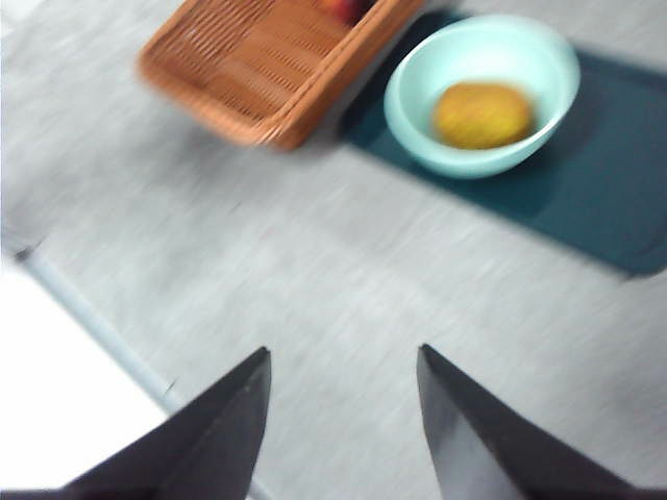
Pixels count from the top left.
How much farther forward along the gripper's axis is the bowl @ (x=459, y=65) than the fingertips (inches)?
Around 11.4 in forward.
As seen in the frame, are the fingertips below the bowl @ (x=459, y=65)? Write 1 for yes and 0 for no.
1.
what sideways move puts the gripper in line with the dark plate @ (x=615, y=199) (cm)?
Around 18.4 cm to the right.
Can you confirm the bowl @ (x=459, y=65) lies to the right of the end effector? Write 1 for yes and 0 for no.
1
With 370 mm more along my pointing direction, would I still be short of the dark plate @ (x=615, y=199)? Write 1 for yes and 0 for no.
0
